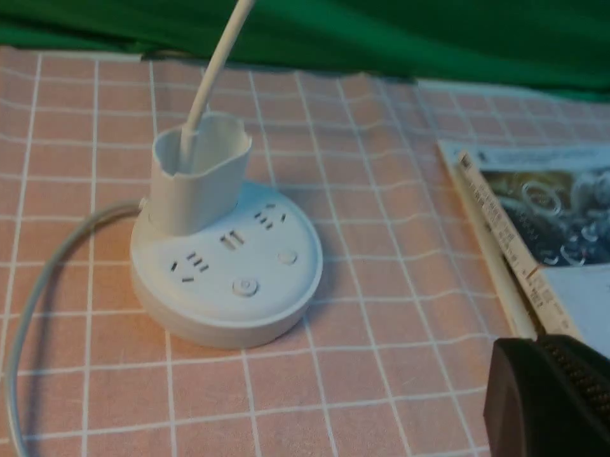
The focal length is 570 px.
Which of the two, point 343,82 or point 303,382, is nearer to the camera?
point 303,382

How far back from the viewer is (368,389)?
1.188 feet

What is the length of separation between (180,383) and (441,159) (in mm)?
296

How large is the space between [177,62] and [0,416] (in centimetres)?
32.9

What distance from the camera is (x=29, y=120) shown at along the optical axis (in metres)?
0.44

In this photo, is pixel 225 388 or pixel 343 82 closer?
pixel 225 388

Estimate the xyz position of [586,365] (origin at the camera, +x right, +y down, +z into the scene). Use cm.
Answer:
(5.0, 2.4, 10.0)

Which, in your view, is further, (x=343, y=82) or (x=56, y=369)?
(x=343, y=82)

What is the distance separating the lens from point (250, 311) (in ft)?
1.13

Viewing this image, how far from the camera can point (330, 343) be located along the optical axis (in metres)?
0.38

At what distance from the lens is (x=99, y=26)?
19.00 inches

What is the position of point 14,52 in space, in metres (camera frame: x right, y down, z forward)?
(-0.235, -0.142, 0.475)

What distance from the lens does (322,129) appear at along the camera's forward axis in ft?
1.60

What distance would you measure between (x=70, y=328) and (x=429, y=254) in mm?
253

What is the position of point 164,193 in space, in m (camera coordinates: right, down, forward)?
(-0.081, -0.020, 0.334)

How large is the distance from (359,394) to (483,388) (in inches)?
3.44

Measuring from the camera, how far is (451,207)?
47.0 cm

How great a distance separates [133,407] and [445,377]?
198 millimetres

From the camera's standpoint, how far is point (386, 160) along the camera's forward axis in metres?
0.48

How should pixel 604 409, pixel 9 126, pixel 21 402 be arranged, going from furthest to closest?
pixel 9 126 → pixel 21 402 → pixel 604 409

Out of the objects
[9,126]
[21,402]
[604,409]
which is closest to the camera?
[604,409]

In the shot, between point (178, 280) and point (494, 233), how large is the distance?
9.39 inches

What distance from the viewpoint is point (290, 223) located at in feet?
1.28
